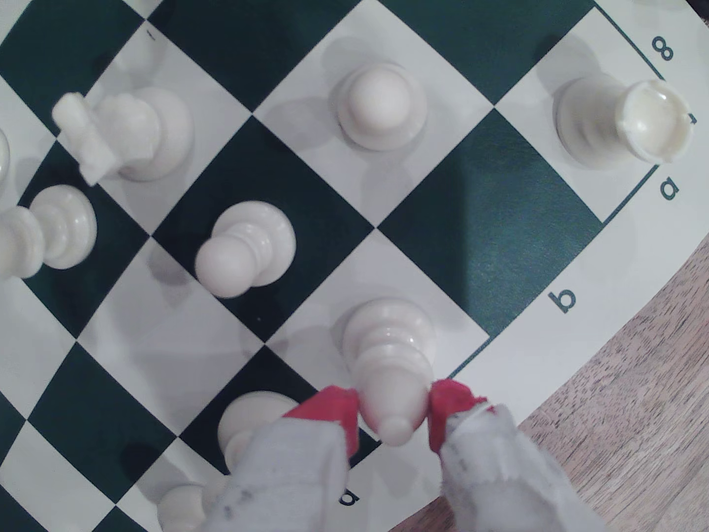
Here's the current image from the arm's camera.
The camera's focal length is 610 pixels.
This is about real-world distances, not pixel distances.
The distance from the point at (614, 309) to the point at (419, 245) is 0.05 m.
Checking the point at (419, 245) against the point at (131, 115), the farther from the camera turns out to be the point at (419, 245).
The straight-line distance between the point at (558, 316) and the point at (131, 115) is 0.10 m.
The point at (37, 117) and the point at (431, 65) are 0.10 m apart.
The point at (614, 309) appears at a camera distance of 0.13 m.
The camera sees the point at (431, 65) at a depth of 0.12 m.
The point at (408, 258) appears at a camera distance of 0.13 m.
